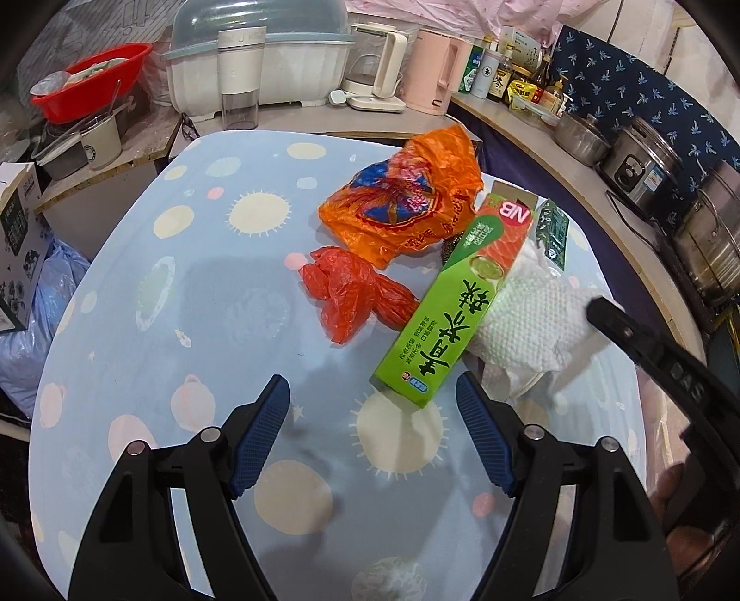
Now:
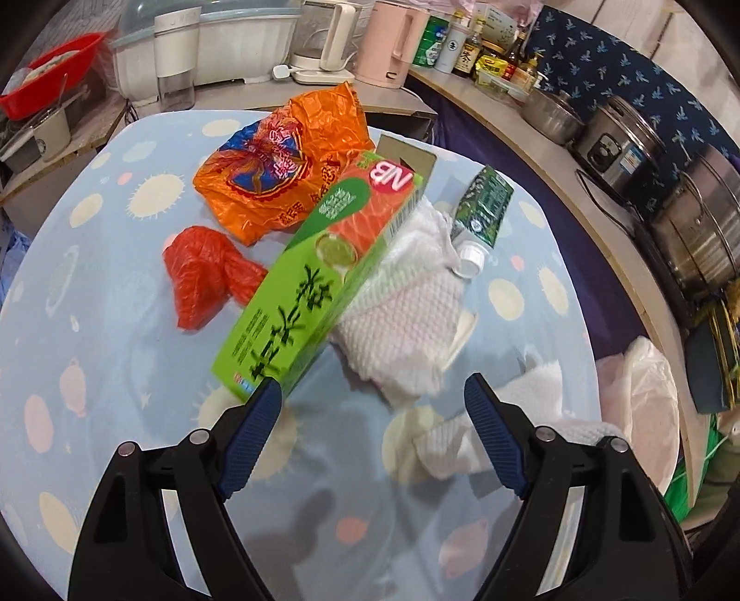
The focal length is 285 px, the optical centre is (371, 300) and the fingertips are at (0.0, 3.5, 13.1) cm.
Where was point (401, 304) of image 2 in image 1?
[526, 309]
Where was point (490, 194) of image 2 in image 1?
[556, 225]
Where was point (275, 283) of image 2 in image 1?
[438, 295]
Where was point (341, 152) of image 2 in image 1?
[468, 188]
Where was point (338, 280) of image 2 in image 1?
[492, 290]
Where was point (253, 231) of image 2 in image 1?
[387, 256]
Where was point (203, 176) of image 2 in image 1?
[332, 211]
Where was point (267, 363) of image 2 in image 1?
[436, 359]
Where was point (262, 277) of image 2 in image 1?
[411, 293]
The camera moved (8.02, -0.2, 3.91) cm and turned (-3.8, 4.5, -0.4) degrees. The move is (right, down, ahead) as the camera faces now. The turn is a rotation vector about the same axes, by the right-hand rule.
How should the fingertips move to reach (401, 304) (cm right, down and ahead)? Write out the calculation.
Match in image 1: (526, 309)
Lens distortion: too large to triangulate
Depth by eye ≈ 15.2 cm
Right of the camera = (x - centre x) · depth / focal length = (401 - 371) · 15.2 / 285 = 1.6 cm
Down from the camera = (y - centre y) · depth / focal length = (304 - 300) · 15.2 / 285 = 0.2 cm
From the fingertips = (right, down, depth) - fingertips = (1.6, 0.2, 15.2) - (0.0, 3.5, 13.1) = (1.6, -3.3, 2.1) cm
Between the fingers? no
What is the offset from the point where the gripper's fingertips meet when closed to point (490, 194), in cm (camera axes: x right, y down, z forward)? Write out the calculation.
Match in image 1: (556, 225)
Lens distortion: too large to triangulate
Depth by eye ≈ 24.6 cm
Right of the camera ≈ 11.6 cm
Down from the camera ≈ -10.3 cm
From the fingertips = (right, down, depth) - fingertips = (11.6, -10.3, 24.6) - (0.0, 3.5, 13.1) = (11.6, -13.8, 11.5) cm
Between the fingers? no
